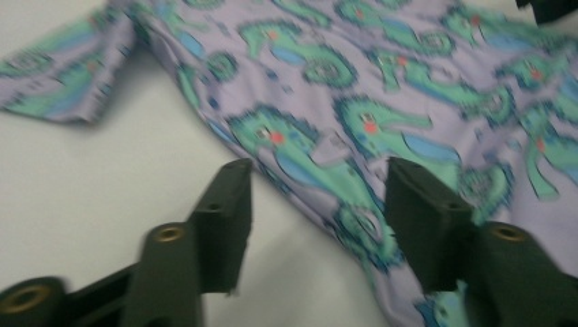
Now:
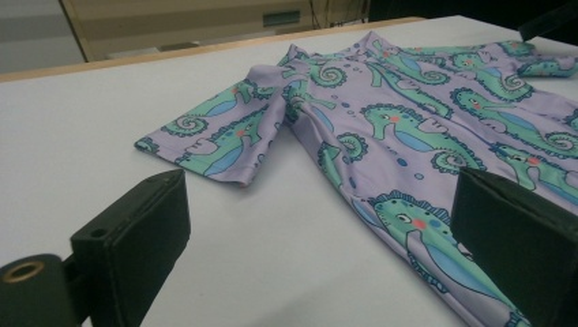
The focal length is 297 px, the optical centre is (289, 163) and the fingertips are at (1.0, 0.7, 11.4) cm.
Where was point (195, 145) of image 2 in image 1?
[33, 86]
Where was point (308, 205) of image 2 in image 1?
[164, 131]
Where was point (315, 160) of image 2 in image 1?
[176, 84]
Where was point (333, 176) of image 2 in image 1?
[191, 99]
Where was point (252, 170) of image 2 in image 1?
[95, 104]
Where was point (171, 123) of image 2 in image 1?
[2, 64]
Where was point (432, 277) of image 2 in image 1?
[280, 182]
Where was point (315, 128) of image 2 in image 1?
[169, 49]
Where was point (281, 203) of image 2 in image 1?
[133, 134]
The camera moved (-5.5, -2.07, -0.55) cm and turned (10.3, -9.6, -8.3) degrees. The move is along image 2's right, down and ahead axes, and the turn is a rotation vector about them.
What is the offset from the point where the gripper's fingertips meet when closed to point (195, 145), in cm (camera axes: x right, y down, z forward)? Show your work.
In image 1: (33, 86)
Lens distortion: small
With the camera's turn undone = (33, 86) rotated by (-10.3, 9.6, 8.3) degrees = (124, 119)
Disparity in x = 124 - 195 = -71 px
Pixels from centre = 124 - 289 = -165 px
Depth = (focal length · move right - pixels from centre · move ahead) / disparity = (297 · (-5.5) - (-165) · (-0.55)) / (-71) = (-1633.5 - 90.75) / (-71) = -1724.25 / (-71) = 24.3 cm
Right of the camera = (x - centre x) · depth / focal length = (195 - 289) · 24.3 / 297 = -7.7 cm
Down from the camera = (y - centre y) · depth / focal length = (145 - 163) · 24.3 / 297 = -1.5 cm
Offset = (right, down, depth) - fingertips = (-7.7, -1.5, 24.3) - (1.0, 0.7, 11.4) = (-8.7, -2.2, 12.9) cm
If I closed now, would that point be between the fingertips? no
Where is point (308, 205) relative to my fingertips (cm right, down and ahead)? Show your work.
In image 1: (164, 131)
Lens distortion: small
With the camera's turn undone = (164, 131) rotated by (-10.3, 9.6, 8.3) degrees = (222, 172)
Disparity in x = 222 - 308 = -86 px
Pixels from centre = 222 - 289 = -67 px
Depth = (focal length · move right - pixels from centre · move ahead) / disparity = (297 · (-5.5) - (-67) · (-0.55)) / (-86) = (-1633.5 - 36.85) / (-86) = -1670.35 / (-86) = 19.4 cm
Right of the camera = (x - centre x) · depth / focal length = (308 - 289) · 19.4 / 297 = 1.2 cm
Down from the camera = (y - centre y) · depth / focal length = (205 - 163) · 19.4 / 297 = 2.7 cm
Offset = (right, down, depth) - fingertips = (1.2, 2.7, 19.4) - (1.0, 0.7, 11.4) = (0.2, 2.0, 8.0) cm
If I closed now, would that point be between the fingertips? no
